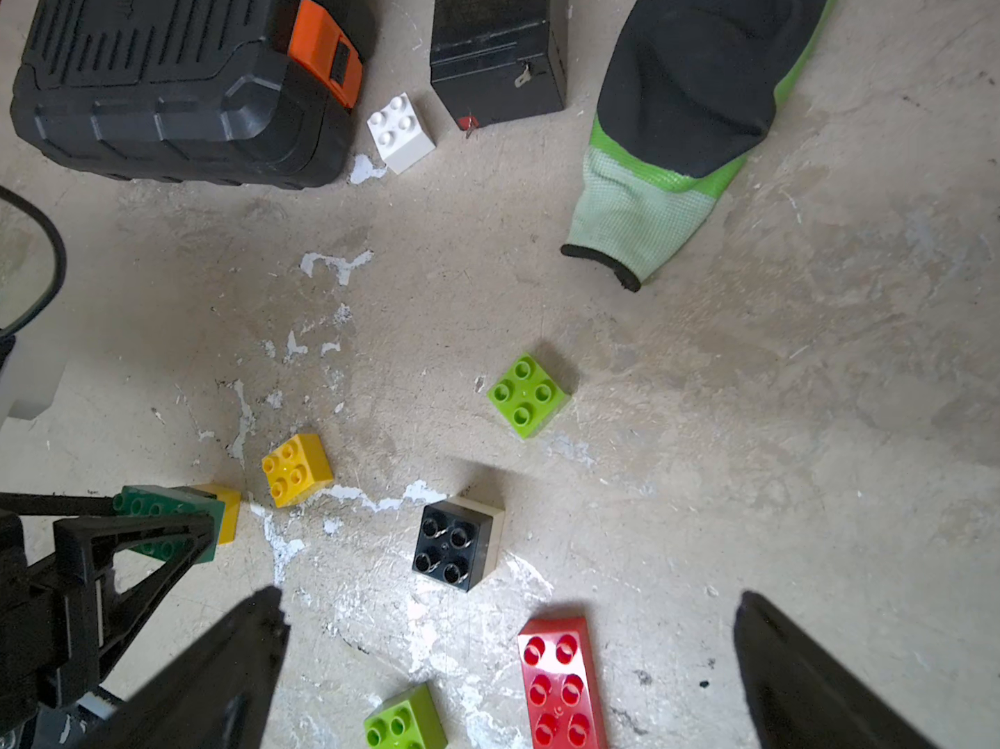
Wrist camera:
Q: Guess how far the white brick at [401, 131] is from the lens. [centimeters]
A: 30.0 cm
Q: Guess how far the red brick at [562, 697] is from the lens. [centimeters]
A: 21.9 cm
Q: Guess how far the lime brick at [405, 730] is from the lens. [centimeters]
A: 24.3 cm
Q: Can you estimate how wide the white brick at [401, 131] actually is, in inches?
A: 1.2 in
